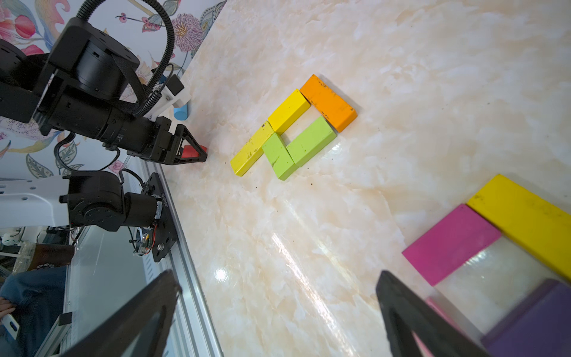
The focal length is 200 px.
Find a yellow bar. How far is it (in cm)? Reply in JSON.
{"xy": [250, 151], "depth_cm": 30.7}
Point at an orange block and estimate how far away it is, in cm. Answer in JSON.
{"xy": [337, 112], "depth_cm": 24.2}
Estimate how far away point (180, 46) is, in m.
0.565
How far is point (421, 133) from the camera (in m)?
0.200
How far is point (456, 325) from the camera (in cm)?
15.3
